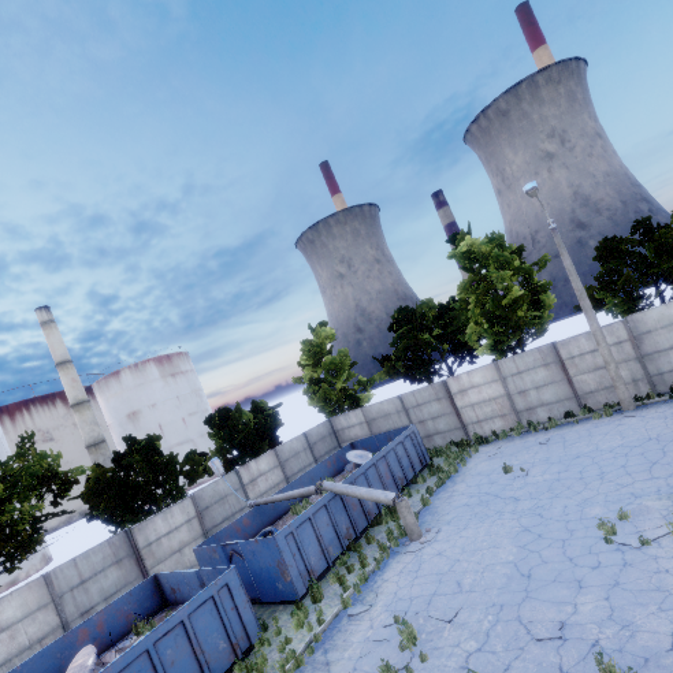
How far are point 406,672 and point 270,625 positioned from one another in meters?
5.66

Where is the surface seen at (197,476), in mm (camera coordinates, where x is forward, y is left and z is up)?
(21994, 7285, -7414)

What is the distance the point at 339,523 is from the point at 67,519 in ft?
251

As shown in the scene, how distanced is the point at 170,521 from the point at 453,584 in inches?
480

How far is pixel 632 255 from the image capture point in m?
23.0

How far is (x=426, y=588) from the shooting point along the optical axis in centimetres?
1125

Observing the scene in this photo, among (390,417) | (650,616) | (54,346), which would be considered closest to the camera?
(650,616)

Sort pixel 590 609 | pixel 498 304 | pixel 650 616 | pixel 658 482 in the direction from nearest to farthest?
1. pixel 650 616
2. pixel 590 609
3. pixel 658 482
4. pixel 498 304

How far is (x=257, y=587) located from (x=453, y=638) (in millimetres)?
7242

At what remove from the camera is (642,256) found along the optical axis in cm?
2234

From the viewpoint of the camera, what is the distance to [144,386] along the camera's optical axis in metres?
53.2

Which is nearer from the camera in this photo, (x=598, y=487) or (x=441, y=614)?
(x=441, y=614)

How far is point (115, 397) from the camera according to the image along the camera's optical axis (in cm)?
5301

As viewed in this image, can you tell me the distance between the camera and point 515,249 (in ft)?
80.0

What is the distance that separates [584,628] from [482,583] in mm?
2893

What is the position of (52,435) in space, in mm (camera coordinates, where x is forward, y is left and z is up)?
(74103, 50282, -17825)

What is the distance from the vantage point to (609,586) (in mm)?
8862

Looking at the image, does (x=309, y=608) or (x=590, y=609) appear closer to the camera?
(x=590, y=609)

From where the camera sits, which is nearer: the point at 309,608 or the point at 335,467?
the point at 309,608

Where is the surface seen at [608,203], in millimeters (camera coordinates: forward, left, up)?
(83009, -48428, 23254)

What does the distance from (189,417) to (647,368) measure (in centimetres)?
4880

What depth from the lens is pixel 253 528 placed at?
1763 centimetres

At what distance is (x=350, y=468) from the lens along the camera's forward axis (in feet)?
75.3
